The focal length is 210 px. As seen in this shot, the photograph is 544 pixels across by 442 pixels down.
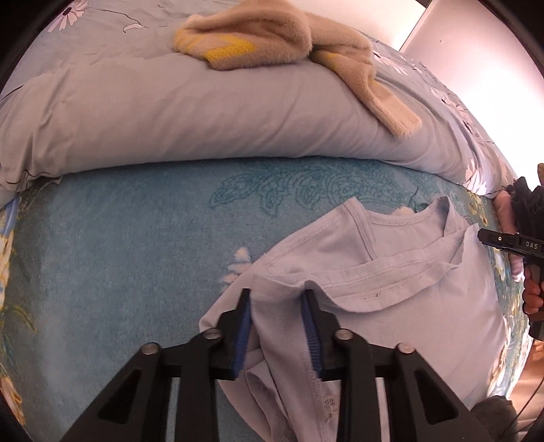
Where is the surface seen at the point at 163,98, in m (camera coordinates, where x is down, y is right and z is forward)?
(-0.102, -0.081, 0.111)

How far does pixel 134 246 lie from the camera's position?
0.126 metres

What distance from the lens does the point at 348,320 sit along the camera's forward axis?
0.137 meters

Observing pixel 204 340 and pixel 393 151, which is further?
pixel 393 151

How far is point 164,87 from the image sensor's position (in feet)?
0.356

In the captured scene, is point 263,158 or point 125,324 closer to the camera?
point 125,324

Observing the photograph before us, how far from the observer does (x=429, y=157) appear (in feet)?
0.734

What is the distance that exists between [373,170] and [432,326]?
0.179 m

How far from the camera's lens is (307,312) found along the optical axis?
0.319ft

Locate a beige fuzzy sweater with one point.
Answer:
(272,37)

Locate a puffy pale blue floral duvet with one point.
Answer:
(204, 112)

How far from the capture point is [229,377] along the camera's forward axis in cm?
6.2

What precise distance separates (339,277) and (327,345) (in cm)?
8.0

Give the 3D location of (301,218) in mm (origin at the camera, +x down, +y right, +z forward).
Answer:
(-16, 21, 162)

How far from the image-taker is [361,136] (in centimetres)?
18.1

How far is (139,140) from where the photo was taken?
0.400 ft

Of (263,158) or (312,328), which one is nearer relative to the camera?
(312,328)

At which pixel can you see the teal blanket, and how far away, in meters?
[119,272], 0.117 meters

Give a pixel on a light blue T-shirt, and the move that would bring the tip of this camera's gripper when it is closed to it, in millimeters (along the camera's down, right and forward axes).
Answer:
[418, 306], offset (28, 134, 23)

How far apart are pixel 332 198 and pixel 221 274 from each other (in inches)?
4.42

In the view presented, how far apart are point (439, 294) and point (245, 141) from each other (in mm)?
242
